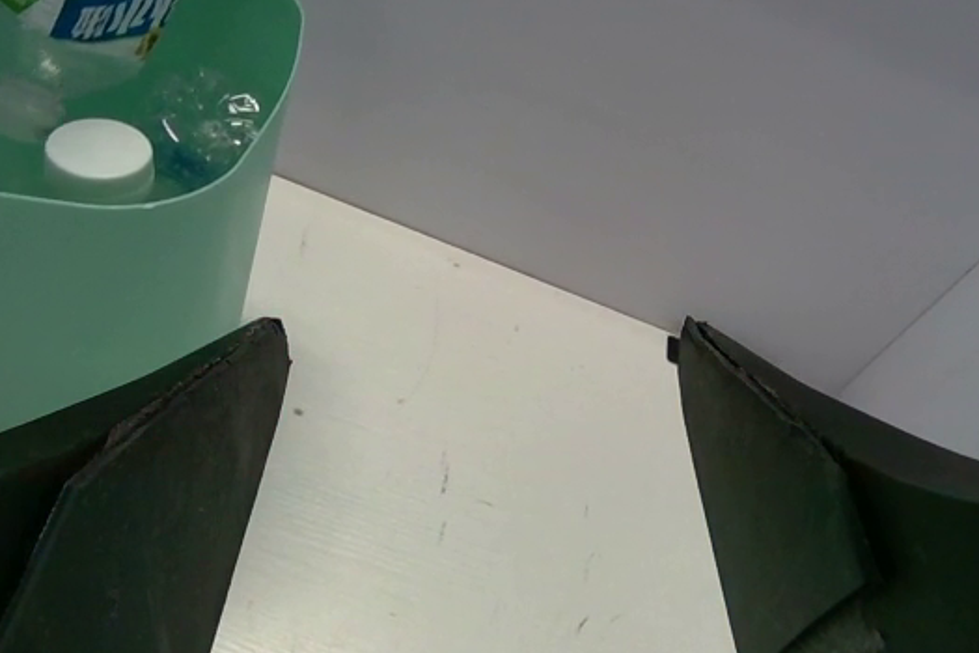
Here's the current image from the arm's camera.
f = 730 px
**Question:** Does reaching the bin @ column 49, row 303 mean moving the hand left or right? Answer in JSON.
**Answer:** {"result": "left"}

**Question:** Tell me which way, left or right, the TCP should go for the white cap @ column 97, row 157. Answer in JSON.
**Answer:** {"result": "left"}

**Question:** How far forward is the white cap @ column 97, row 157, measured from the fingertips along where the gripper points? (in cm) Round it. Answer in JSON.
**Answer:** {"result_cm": 13}

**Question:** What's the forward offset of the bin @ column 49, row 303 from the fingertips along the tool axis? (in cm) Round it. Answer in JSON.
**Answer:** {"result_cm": 8}

